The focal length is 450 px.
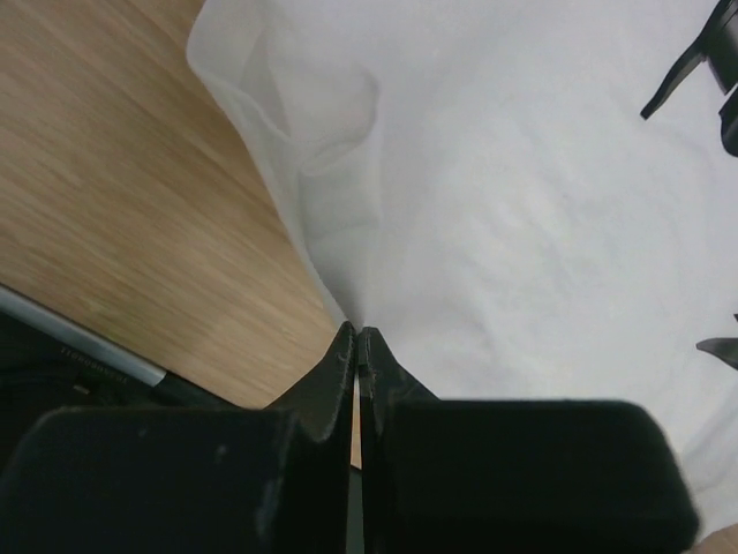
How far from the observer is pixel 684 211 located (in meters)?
0.273

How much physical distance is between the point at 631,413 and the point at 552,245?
240mm

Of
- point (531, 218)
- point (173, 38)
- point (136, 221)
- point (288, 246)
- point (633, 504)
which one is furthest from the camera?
point (531, 218)

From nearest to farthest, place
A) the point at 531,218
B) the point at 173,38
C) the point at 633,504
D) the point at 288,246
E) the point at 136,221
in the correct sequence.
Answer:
1. the point at 633,504
2. the point at 173,38
3. the point at 136,221
4. the point at 288,246
5. the point at 531,218

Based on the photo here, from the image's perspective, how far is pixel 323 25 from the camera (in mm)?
183

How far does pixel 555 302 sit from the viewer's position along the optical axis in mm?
276

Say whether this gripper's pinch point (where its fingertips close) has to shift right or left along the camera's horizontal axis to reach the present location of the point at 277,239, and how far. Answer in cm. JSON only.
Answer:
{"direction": "left", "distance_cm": 4.1}

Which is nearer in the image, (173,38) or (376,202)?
(173,38)

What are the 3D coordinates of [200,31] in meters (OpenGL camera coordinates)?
(-0.066, 0.096, -0.174)

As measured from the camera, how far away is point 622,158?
24.7 cm

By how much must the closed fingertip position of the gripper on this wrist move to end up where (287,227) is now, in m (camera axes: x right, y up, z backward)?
(-0.036, 0.043, -0.065)

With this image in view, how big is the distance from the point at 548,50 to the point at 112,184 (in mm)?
205

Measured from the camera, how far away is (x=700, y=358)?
0.336m

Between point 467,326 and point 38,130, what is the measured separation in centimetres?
22.2

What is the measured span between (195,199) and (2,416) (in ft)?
0.381

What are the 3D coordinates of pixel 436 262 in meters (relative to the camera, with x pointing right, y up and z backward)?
(0.035, 0.009, -0.239)

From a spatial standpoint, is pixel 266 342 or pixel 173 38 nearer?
pixel 173 38

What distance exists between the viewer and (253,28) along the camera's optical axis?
0.178 meters

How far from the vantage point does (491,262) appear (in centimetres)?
25.0

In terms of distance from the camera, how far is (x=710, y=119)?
0.825 ft

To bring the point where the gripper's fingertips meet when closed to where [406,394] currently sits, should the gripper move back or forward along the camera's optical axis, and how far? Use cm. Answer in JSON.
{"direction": "back", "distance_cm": 6.1}

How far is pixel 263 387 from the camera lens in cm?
24.8

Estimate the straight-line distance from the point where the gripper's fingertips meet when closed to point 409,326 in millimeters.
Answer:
106

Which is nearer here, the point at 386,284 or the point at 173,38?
the point at 173,38

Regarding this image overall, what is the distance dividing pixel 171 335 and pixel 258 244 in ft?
0.209

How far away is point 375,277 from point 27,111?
0.526ft

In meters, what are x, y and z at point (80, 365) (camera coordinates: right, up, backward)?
(-0.138, -0.041, -0.214)
